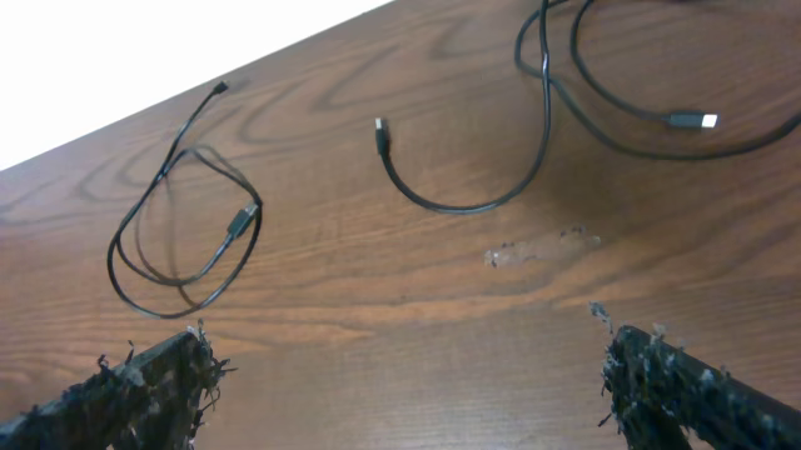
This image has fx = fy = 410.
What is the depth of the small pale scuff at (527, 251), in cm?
29.2
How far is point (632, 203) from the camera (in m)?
0.285
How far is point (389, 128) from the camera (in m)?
0.389
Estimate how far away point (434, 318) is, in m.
0.314
